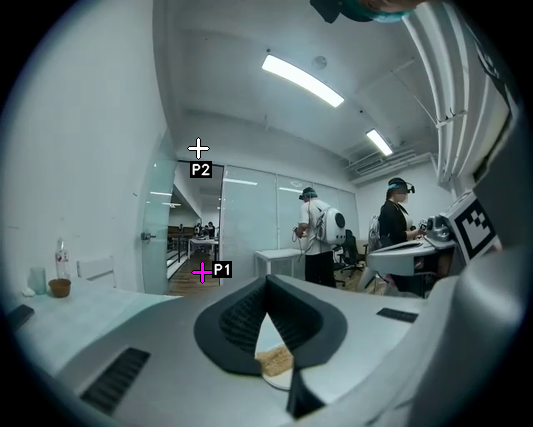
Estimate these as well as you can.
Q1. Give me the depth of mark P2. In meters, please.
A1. 1.83

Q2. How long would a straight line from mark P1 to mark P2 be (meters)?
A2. 2.60

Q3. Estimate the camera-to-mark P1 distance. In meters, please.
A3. 2.58

